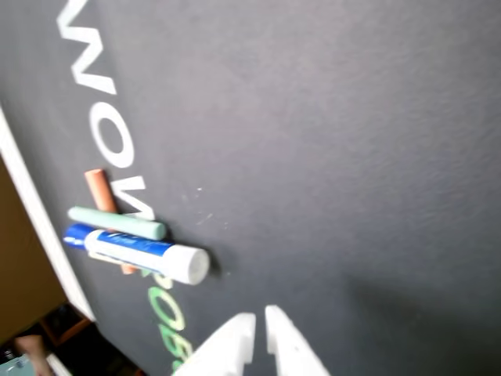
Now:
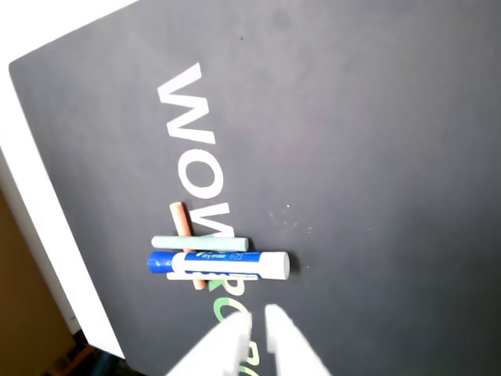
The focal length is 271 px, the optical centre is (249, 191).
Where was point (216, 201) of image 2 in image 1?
[131, 173]
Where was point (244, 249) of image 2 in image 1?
[156, 237]
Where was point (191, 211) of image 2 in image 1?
[112, 182]
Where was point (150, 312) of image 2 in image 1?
[102, 285]
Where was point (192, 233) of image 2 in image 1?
[116, 209]
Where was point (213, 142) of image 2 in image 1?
[115, 92]
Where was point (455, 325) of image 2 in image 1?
out of view
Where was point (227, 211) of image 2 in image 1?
[142, 186]
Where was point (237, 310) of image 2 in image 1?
[169, 303]
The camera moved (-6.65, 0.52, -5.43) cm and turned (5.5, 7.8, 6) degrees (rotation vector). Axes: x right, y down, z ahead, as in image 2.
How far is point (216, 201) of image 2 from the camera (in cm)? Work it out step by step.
Match in image 1: (131, 173)
Lens distortion: small
Corrected for the turn = (131, 173) rotated by (-5.5, -7.8, -6) degrees = (84, 214)
Disparity in x = 84 − 216 = -132 px
Pixels from centre = 84 − 249 = -165 px
Depth = (focal length × move right − pixels from centre × move ahead) ÷ disparity = (271 × (-6.65) − (-165) × (-5.43)) ÷ (-132) = (-1802.15 − 895.95) ÷ (-132) = -2698.1 ÷ (-132) = 20.4 cm
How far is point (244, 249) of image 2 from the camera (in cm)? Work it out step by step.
Match in image 1: (156, 237)
Lens distortion: small
Corrected for the turn = (156, 237) rotated by (-5.5, -7.8, -6) degrees = (117, 280)
Disparity in x = 117 − 244 = -127 px
Pixels from centre = 117 − 249 = -132 px
Depth = (focal length × move right − pixels from centre × move ahead) ÷ disparity = (271 × (-6.65) − (-132) × (-5.43)) ÷ (-127) = (-1802.15 − 716.76) ÷ (-127) = -2518.91 ÷ (-127) = 19.8 cm
